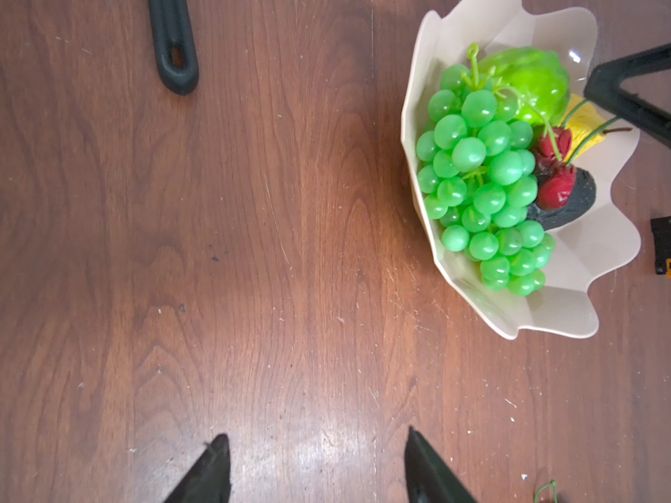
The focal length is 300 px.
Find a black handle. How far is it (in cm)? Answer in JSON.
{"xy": [168, 25], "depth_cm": 17.0}
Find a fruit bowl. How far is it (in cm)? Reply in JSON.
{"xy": [597, 240], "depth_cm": 26.6}
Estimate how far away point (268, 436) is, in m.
0.20
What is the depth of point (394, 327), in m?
0.24
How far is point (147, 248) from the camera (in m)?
0.18
